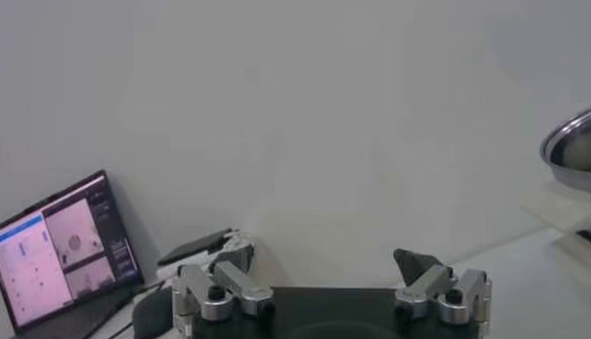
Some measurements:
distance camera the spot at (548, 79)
around 563 mm
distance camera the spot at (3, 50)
around 766 mm
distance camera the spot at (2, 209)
around 853 mm
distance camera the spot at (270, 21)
around 640 mm
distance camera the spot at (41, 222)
around 805 mm
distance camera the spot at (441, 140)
around 618 mm
